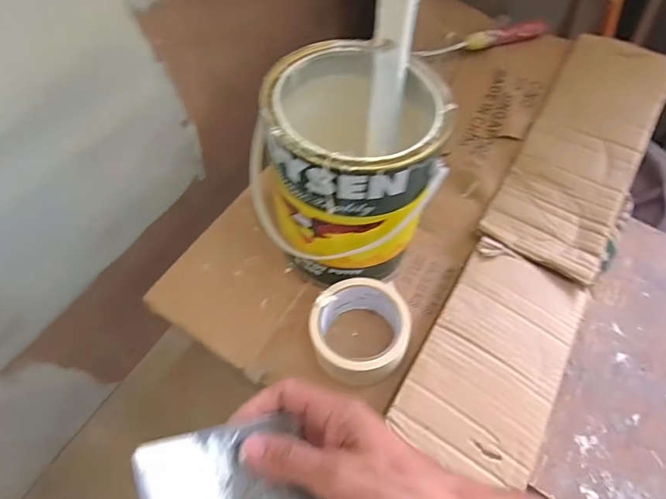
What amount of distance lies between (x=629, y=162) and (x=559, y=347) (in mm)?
271

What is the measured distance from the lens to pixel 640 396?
1.831ft

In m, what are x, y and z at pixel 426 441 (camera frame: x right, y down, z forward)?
(0.082, 0.168, 0.380)

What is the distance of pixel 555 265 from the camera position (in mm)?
486

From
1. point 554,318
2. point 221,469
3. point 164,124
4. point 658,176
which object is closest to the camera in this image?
point 221,469

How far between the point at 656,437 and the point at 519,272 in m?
0.293

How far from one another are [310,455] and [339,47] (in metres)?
0.345

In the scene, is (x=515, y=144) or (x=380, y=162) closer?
(x=380, y=162)

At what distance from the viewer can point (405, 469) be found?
9.84 inches

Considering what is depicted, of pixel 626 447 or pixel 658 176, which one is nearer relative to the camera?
pixel 626 447

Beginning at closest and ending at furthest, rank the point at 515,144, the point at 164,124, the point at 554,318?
1. the point at 554,318
2. the point at 515,144
3. the point at 164,124

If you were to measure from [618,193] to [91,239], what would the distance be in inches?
27.06

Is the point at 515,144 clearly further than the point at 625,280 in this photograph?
No

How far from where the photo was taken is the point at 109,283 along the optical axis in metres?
0.674

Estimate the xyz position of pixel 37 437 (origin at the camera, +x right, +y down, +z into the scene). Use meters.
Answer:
(-0.475, 0.304, 0.723)

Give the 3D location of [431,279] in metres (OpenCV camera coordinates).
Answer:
(0.114, 0.034, 0.499)

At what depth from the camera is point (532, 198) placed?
0.532 metres

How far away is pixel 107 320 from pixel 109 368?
114 millimetres

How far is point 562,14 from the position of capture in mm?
757

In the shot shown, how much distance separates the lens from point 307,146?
341 millimetres

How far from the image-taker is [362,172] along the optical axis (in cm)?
33.3

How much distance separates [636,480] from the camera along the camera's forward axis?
0.513 meters

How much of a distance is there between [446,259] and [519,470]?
0.744ft
